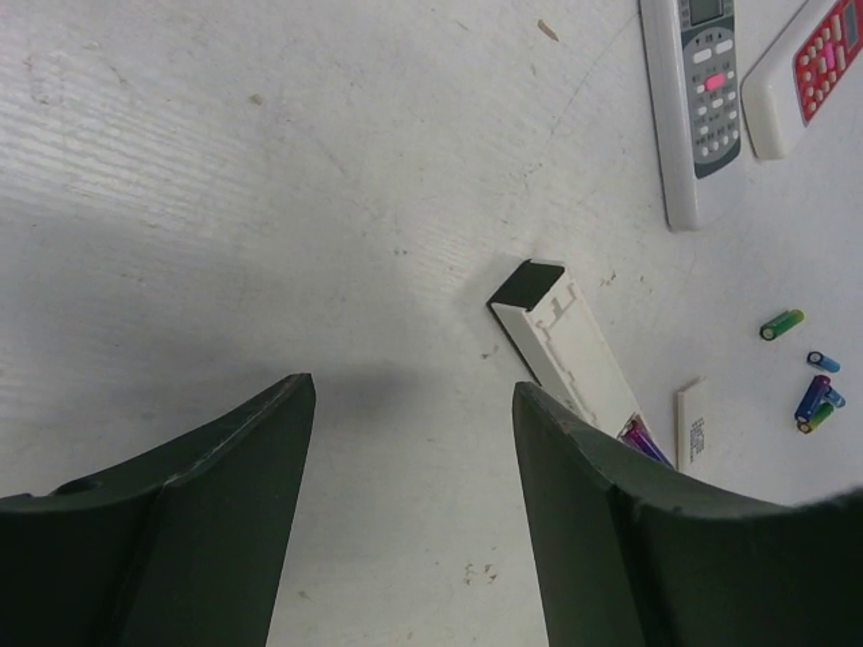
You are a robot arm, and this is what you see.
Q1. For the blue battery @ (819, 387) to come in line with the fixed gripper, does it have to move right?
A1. No

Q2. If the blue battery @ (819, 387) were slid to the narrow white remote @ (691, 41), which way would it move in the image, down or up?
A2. Up

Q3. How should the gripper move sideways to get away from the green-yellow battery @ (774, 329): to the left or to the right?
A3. Left

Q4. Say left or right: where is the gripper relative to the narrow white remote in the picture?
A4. Left

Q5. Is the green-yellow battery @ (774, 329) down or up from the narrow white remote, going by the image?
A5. Down

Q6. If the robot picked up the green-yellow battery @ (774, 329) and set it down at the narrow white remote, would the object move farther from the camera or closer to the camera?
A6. Closer

